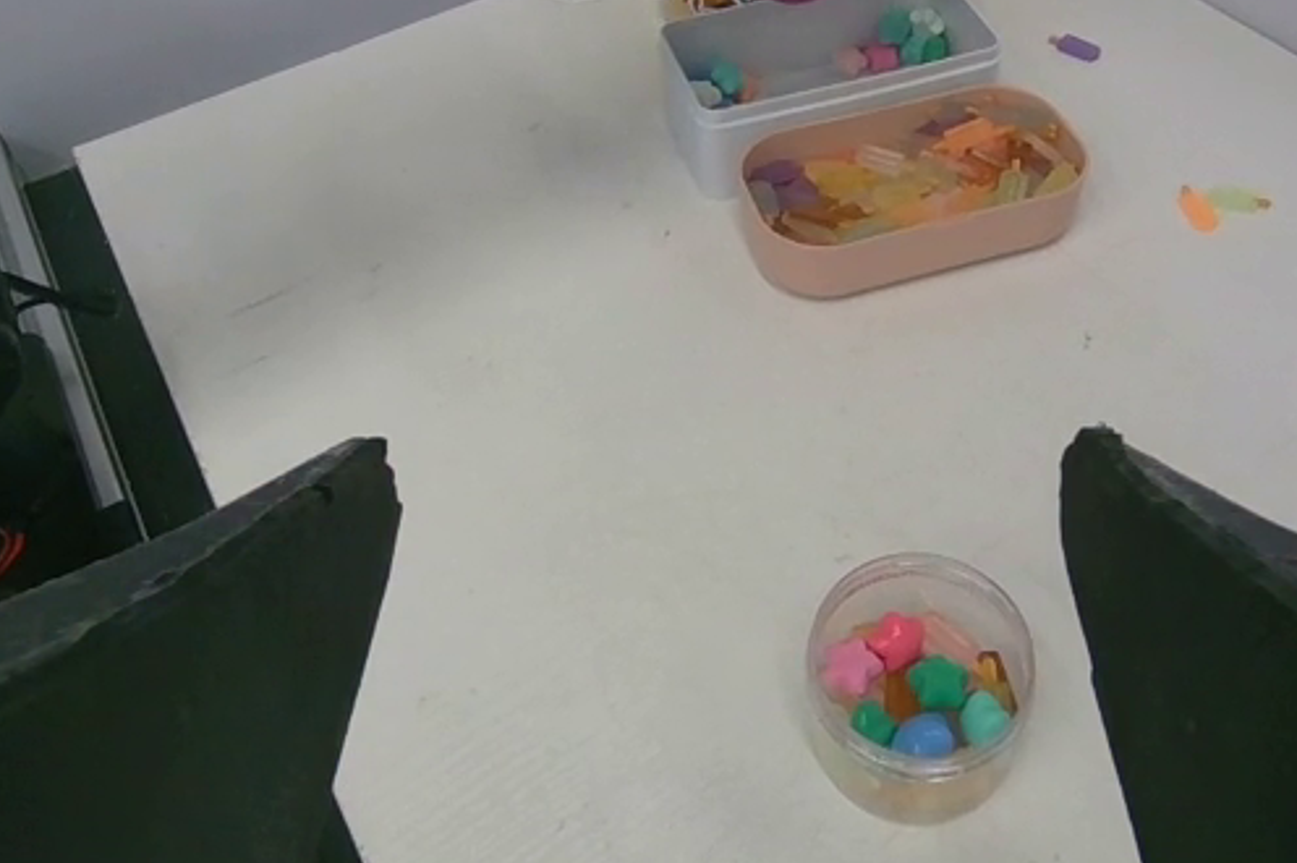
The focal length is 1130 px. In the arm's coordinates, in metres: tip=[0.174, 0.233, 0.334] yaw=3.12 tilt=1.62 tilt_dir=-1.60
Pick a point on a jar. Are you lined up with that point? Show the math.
Jar: at (916, 689)
Where the gripper would land if lowered vertically: below the picture
Offset right in the picture ≈ 0.059 m
Offset up in the picture ≈ 0.100 m
Picture right, in the arm's axes = (cos(yaw), sin(yaw)) = (cos(3.12), sin(3.12)) = (-1.000, 0.022)
Picture up, in the arm's axes = (-sin(yaw), cos(yaw)) = (-0.022, -1.000)
Move = offset right * picture right + offset up * picture up = 0.059 * (-1.000, 0.022) + 0.100 * (-0.022, -1.000) = (-0.061, -0.099) m
New position = tip + move = (0.174, 0.233) + (-0.061, -0.099) = (0.113, 0.134) m
Length of the move = sqrt((-0.061)^2 + (-0.099)^2) = 0.116 m
Lined up (within 0.02 m)? 0.116 >= 0.02, so no
